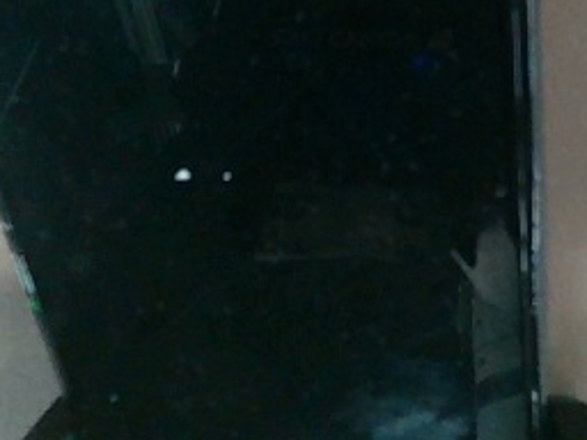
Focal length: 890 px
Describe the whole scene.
A glossy, nearly black panel fills most of the view, with faint reflections and a few specks of light on it. Its right edge has a shiny strip, and a plain beige or greyish background shows at the sides. The picture is dim and blurry, so it is hard to say what the panel belongs to.
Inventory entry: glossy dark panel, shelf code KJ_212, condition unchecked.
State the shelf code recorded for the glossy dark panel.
The shelf code recorded for the panel is KJ_212.
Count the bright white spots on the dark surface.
There are two bright white spots on the dark surface.
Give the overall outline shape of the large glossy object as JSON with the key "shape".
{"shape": "roughly rectangular"}
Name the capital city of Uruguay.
Montevideo
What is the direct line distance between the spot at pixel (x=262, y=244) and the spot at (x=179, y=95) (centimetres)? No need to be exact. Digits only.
2
